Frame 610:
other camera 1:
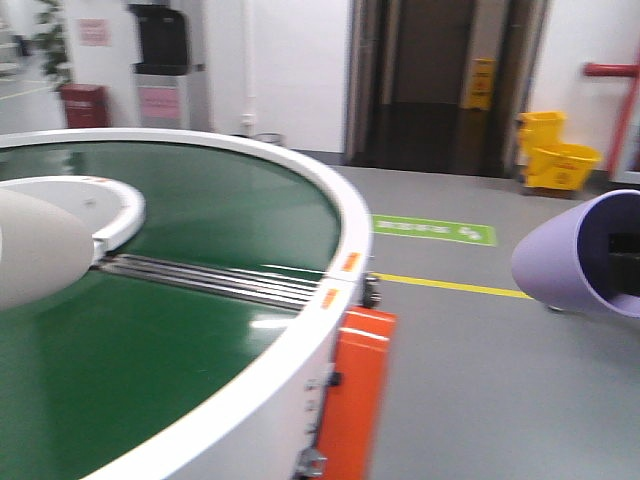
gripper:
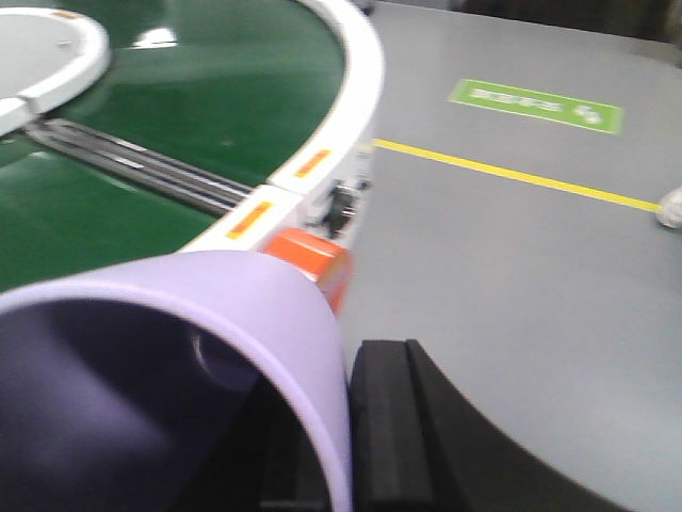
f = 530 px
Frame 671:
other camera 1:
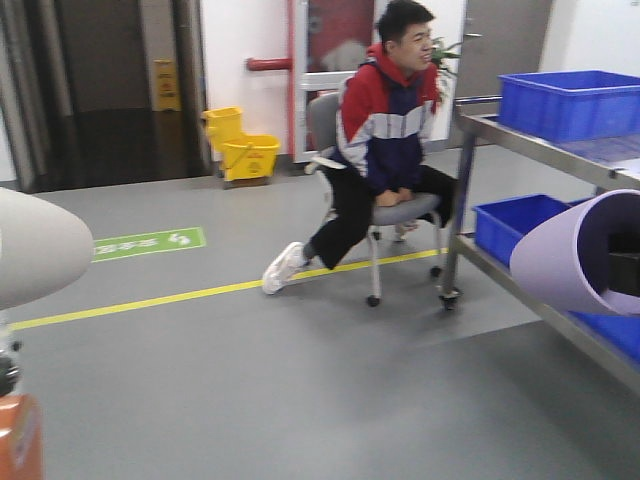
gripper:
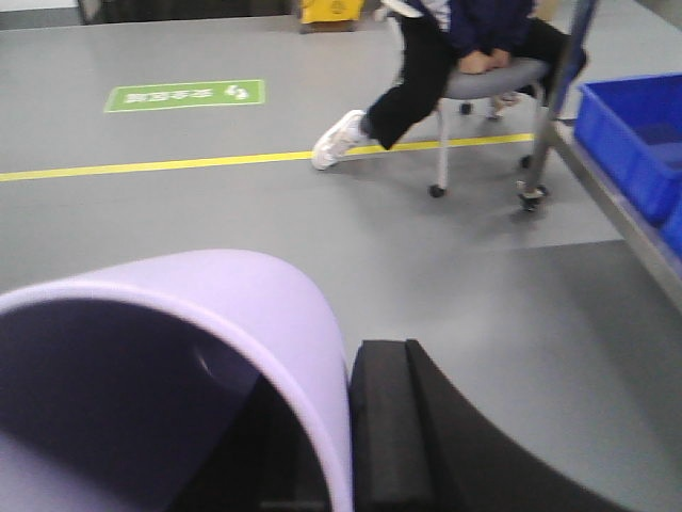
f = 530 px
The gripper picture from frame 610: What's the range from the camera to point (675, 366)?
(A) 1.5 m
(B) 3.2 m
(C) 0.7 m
(A) 1.5 m
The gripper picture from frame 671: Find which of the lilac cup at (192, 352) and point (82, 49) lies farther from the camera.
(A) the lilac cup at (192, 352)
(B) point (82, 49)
(B) point (82, 49)
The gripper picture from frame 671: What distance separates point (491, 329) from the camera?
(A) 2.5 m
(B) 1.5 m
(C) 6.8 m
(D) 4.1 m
(B) 1.5 m
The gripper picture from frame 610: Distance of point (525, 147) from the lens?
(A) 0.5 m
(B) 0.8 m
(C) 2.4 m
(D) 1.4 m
(C) 2.4 m
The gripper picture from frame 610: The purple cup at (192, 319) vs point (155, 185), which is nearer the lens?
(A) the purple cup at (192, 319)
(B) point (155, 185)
(A) the purple cup at (192, 319)
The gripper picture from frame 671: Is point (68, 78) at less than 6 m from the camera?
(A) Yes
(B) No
(A) Yes
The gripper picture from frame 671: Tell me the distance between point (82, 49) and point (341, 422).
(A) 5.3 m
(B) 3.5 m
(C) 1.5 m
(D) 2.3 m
(B) 3.5 m
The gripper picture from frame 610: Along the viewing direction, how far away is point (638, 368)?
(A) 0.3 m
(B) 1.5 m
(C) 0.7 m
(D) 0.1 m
(B) 1.5 m
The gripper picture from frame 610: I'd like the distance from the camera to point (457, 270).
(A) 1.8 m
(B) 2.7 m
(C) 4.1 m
(A) 1.8 m
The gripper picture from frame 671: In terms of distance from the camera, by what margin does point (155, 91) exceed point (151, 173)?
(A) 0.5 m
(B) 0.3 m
(A) 0.5 m
